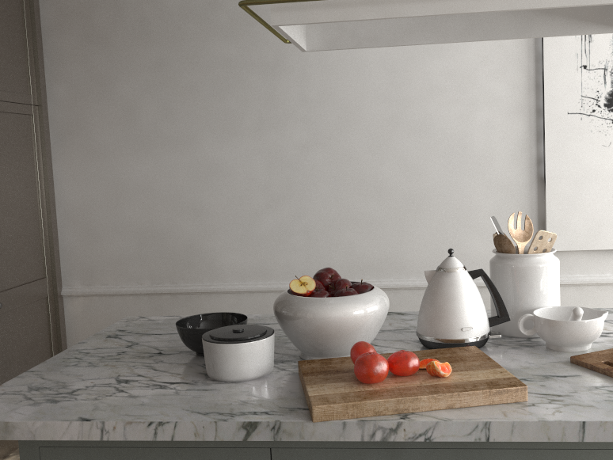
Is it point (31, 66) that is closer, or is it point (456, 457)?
point (456, 457)

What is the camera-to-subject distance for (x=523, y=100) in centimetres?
299

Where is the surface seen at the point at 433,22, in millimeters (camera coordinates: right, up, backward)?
(342, 558, -1869)

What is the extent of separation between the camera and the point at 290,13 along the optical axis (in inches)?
60.8

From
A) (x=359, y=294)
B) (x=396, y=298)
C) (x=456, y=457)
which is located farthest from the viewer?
(x=396, y=298)

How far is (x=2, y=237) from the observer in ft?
9.93

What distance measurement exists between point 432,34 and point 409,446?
1.10m

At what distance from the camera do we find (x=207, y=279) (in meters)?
3.31

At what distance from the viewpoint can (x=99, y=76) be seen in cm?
329

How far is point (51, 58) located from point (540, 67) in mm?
2219

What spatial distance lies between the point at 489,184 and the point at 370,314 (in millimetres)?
1682

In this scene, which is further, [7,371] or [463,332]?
[7,371]

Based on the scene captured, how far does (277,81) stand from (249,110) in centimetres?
19

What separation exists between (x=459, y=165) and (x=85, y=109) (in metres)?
1.74

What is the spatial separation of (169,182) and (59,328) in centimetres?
88

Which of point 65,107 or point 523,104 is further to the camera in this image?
point 65,107

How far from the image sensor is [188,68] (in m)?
3.22

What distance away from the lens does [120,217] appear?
11.0 feet

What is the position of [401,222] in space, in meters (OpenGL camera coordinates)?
(0.42, 0.04, -3.13)

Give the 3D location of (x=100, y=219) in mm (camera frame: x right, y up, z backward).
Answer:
(-965, 49, -3364)

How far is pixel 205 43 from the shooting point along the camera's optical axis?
3193mm

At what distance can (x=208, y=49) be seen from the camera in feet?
10.5

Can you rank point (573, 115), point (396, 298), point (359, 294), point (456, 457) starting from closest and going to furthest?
1. point (456, 457)
2. point (359, 294)
3. point (573, 115)
4. point (396, 298)
